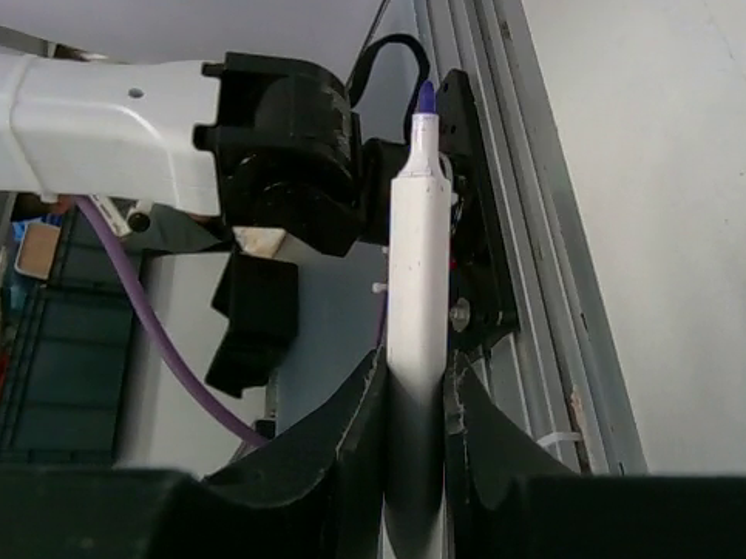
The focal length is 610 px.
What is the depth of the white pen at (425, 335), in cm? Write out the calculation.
True size: about 1.3 cm
Edge pixels: (387, 334), (447, 336)
Apparent size = sqrt((447 - 387)^2 + (336 - 334)^2) = 60 px
Depth = focal length * true size / apparent size = 610 * 1.3 / 60 = 13.2 cm
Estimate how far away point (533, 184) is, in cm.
32.7
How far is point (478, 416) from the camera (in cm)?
10.0
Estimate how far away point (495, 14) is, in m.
0.399
